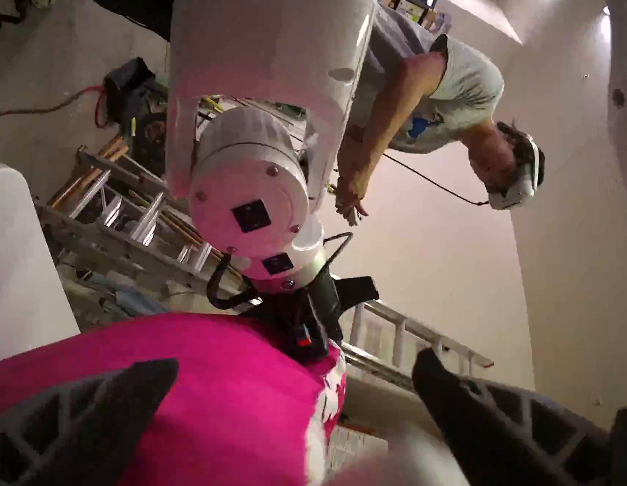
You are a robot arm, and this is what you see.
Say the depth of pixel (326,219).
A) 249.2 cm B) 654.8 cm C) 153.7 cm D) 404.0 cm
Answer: A) 249.2 cm
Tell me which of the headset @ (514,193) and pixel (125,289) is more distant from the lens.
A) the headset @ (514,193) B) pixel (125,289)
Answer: B) pixel (125,289)
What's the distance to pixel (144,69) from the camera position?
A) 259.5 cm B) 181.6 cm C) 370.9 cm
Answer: B) 181.6 cm
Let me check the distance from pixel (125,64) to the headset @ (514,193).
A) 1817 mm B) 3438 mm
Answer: A) 1817 mm
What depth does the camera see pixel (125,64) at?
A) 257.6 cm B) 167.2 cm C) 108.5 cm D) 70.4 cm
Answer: B) 167.2 cm
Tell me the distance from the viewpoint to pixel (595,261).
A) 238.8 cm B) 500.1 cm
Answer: A) 238.8 cm
